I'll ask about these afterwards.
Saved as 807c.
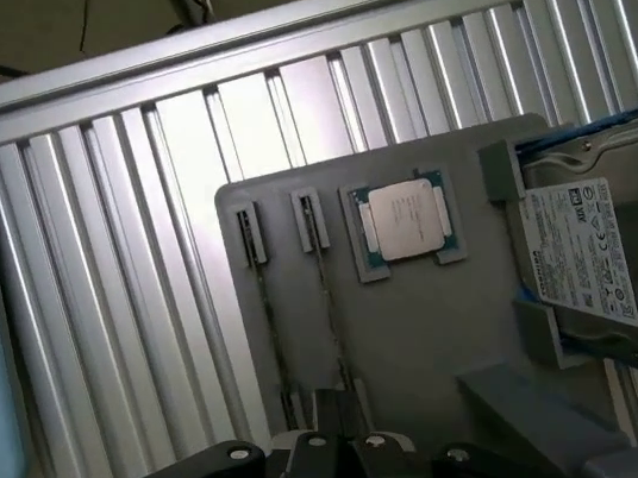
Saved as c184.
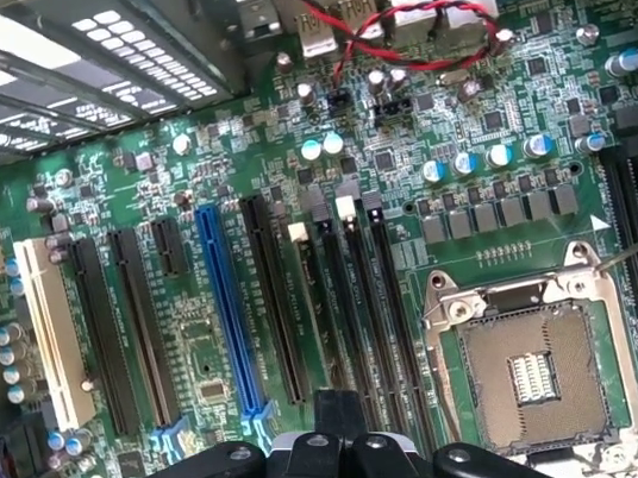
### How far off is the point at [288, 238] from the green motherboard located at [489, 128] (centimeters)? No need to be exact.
9

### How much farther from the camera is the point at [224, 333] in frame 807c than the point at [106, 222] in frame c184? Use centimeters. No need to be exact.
8

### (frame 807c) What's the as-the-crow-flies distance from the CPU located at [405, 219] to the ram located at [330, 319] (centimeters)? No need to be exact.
7

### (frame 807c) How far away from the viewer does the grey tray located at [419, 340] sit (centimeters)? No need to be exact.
29

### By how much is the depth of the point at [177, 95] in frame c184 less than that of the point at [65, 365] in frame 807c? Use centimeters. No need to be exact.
10

